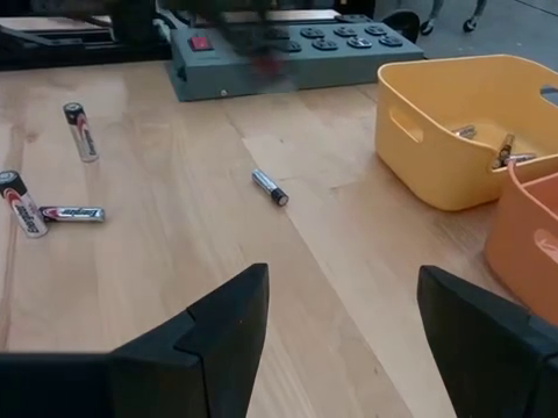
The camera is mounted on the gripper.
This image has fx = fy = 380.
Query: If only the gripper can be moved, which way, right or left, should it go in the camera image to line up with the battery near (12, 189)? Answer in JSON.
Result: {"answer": "left"}
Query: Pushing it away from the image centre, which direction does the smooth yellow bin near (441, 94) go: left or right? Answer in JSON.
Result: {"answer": "right"}
